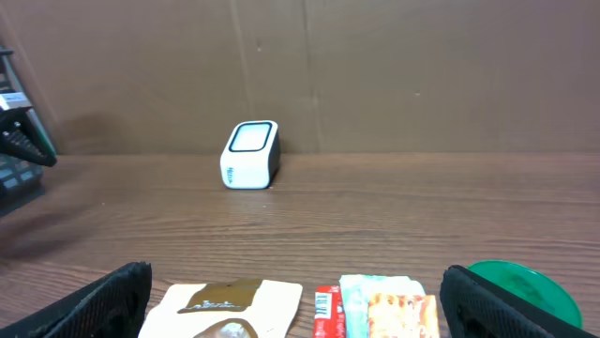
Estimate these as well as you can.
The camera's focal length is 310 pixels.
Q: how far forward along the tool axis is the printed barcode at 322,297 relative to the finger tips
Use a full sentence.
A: The forward offset of the printed barcode at 322,297 from the gripper's fingertips along the gripper's pointing direction is 0.152m.
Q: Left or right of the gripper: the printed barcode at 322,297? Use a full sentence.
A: From the hand's current position, the printed barcode at 322,297 is to the right.
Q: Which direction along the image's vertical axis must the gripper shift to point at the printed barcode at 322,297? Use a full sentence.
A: For the jaws to point directly at the printed barcode at 322,297, the camera frame direction is down.
